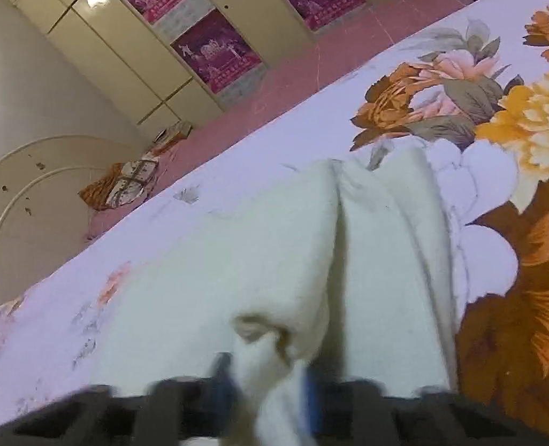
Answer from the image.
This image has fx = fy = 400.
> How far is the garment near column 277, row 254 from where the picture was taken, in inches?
about 6.8 inches
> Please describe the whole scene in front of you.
A plain, pale greenish-white cloth with a raised fold lies on a white sheet printed with orange, pink and yellow flowers. Blurry dark gripper parts show along the bottom edge. Behind the sheet are a small brown patterned item, a pale curved shape and a surface with beige and dark pinkish panels.
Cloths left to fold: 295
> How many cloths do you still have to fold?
295 cloths
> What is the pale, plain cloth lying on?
The pale, plain cloth is lying on a white sheet printed with flowers.
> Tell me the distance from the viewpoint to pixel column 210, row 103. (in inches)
about 100.2 inches
